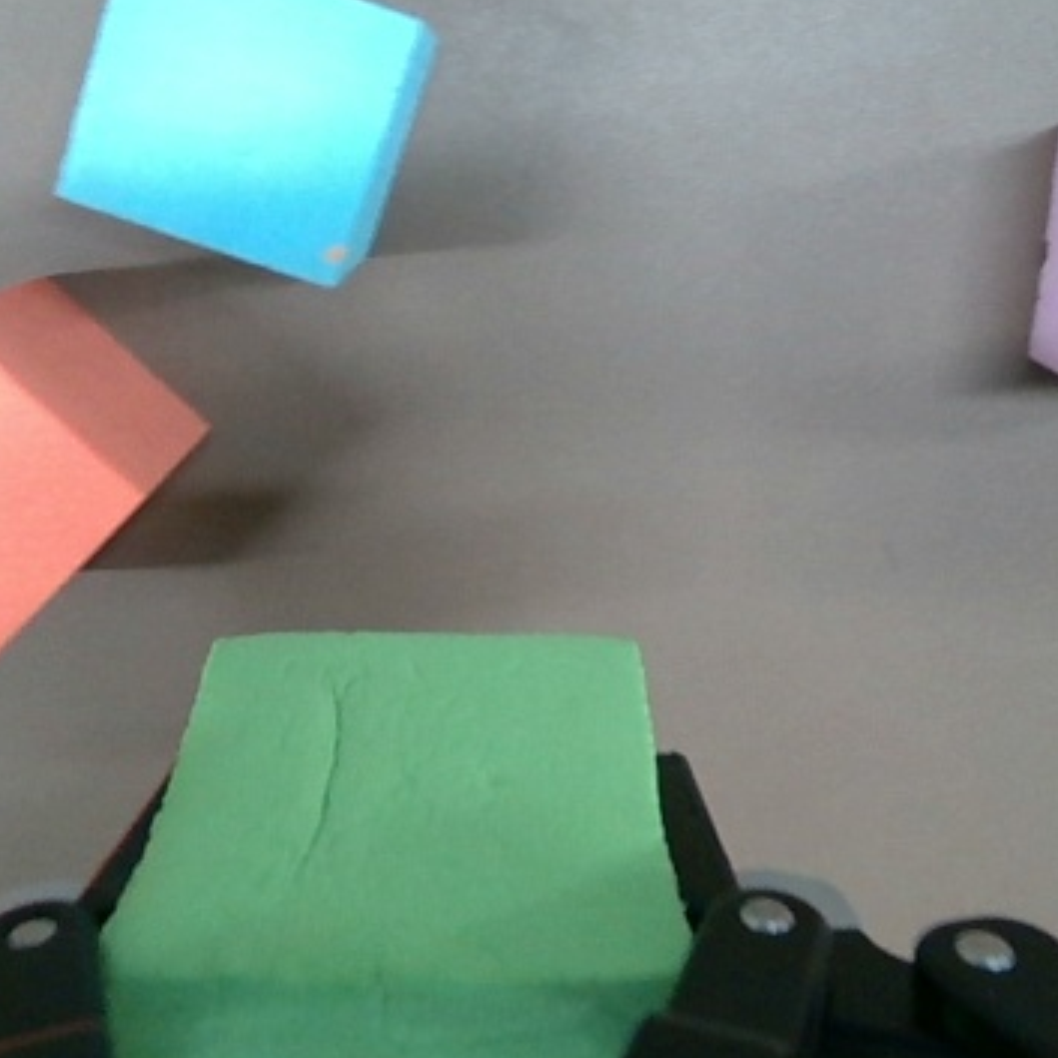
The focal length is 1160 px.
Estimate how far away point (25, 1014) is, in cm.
9.5
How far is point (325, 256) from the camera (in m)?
0.245
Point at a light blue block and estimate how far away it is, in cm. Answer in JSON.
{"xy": [250, 94], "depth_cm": 23.7}
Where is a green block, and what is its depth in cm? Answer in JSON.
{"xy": [403, 882], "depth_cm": 11.6}
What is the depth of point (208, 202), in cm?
24.2
